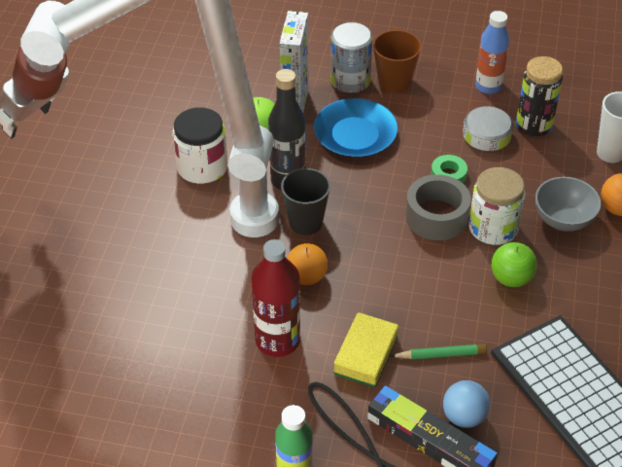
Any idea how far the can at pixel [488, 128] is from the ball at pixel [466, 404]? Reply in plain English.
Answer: That's roughly 1.9 ft.
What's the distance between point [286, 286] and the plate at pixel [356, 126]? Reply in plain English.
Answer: Roughly 1.7 ft in a straight line.
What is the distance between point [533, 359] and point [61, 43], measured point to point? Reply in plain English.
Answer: It's about 2.7 ft.
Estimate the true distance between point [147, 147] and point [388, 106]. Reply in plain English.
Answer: It's about 1.4 ft.
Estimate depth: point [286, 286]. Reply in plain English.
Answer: That's 5.5 ft.
